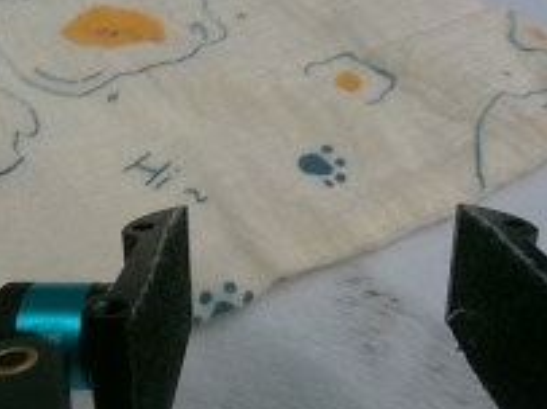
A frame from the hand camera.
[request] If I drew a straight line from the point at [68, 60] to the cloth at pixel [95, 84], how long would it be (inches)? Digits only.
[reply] 0.6
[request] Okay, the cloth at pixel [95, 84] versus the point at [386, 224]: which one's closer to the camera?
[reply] point at [386, 224]
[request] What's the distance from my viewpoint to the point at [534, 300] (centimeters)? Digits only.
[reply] 7.7
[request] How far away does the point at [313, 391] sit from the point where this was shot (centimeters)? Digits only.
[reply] 13.1
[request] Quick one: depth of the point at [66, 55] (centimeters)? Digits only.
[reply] 19.9
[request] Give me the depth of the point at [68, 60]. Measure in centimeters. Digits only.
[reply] 19.8
